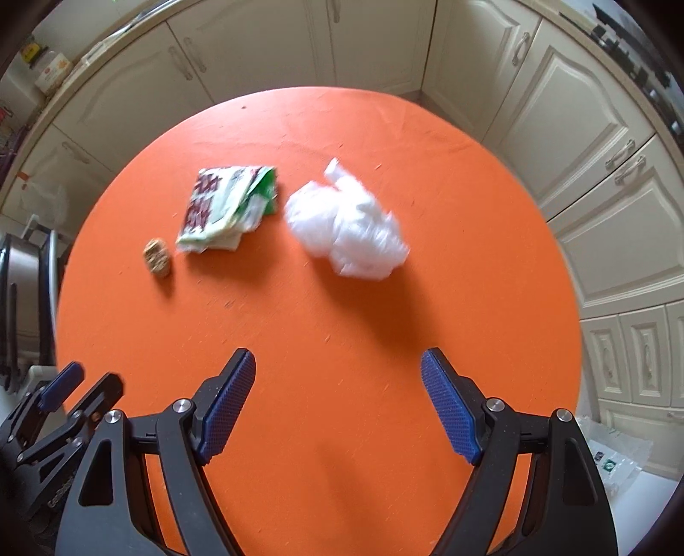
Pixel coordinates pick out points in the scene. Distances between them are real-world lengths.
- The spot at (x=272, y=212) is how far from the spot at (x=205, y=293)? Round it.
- 0.07 metres.
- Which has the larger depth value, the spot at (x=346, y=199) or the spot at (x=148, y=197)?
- The spot at (x=148, y=197).
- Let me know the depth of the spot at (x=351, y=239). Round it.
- 0.13 metres.
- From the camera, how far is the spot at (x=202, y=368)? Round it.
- 0.16 metres.
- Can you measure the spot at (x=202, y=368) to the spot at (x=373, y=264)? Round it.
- 0.13 metres.
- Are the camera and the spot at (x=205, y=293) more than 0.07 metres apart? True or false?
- True.
